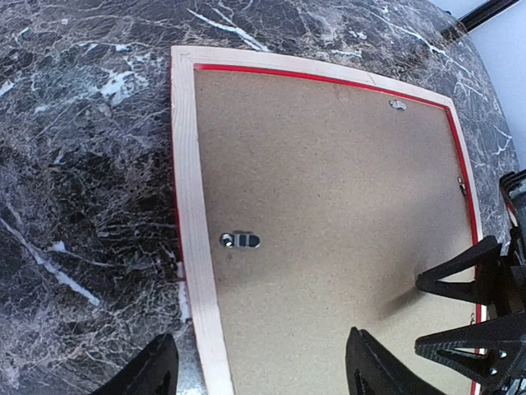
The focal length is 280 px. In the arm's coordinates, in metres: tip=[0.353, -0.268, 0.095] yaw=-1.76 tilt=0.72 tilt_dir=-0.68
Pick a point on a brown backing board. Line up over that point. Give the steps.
Brown backing board: pixel (342, 178)
Where the gripper would land: (220, 316)
Error right in the image ≈ 0.092 m
Error up in the image ≈ 0.089 m
Image right, in the arm's axes = (cos(yaw), sin(yaw)) = (cos(-1.76), sin(-1.76)) = (-0.188, -0.982)
Image up, in the arm's axes = (-sin(yaw), cos(yaw)) = (0.982, -0.188)
Move = error right * image right + error up * image up = 0.092 * (-0.188, -0.982) + 0.089 * (0.982, -0.188) = (0.070, -0.107) m
Target = tip + move = (0.353, -0.268) + (0.070, -0.107) = (0.423, -0.375) m
Length of the move = sqrt(0.070^2 + (-0.107)^2) = 0.128 m
Already lined up (within 0.02 m)? 0.128 >= 0.02, so no
